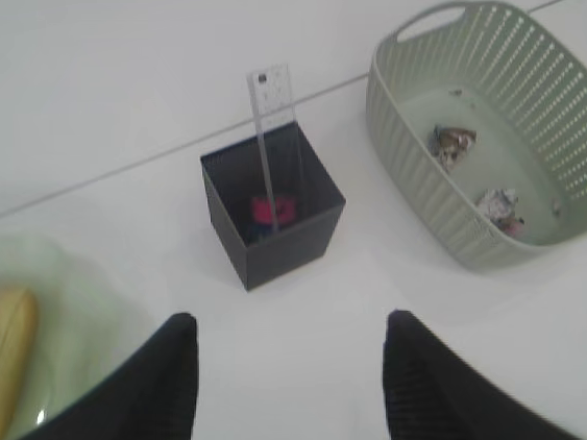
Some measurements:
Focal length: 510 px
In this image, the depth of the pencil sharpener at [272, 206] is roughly 0.370 metres.
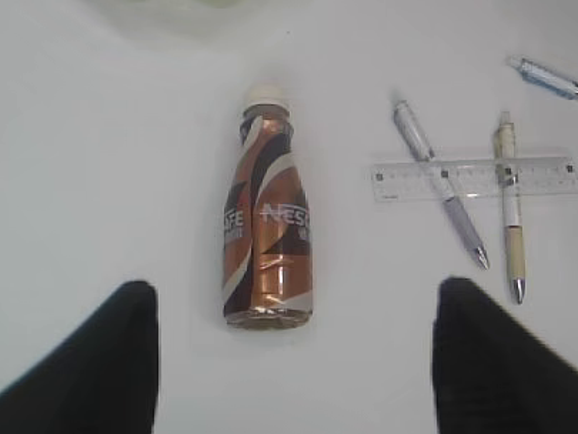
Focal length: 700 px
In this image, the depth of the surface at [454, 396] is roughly 0.111 metres.
